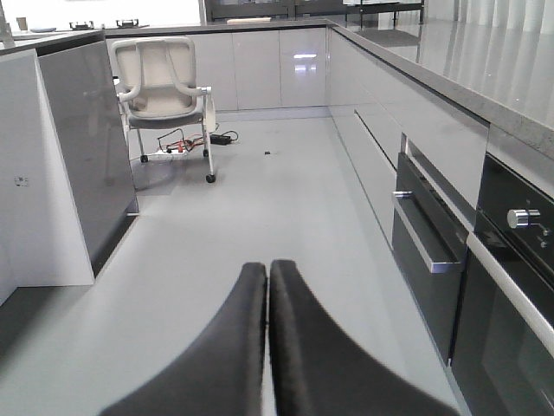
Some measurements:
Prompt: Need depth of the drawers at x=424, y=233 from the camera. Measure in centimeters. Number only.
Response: 117

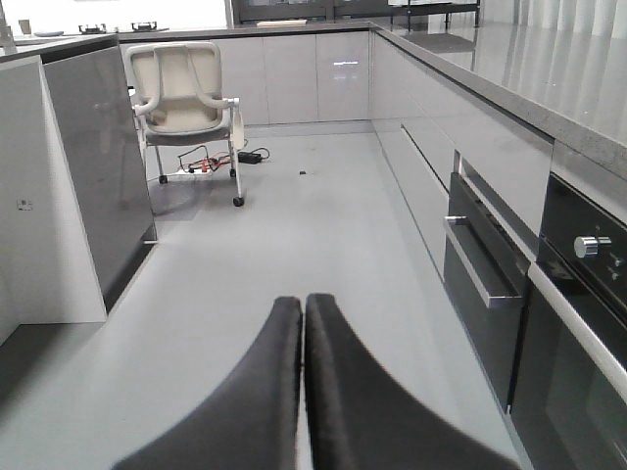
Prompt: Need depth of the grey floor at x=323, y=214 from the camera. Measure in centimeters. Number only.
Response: 247

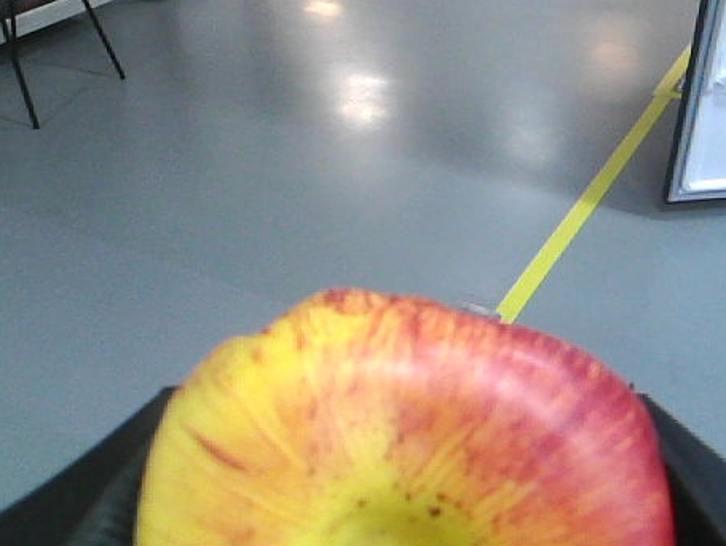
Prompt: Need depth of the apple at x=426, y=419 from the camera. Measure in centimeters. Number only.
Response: 9

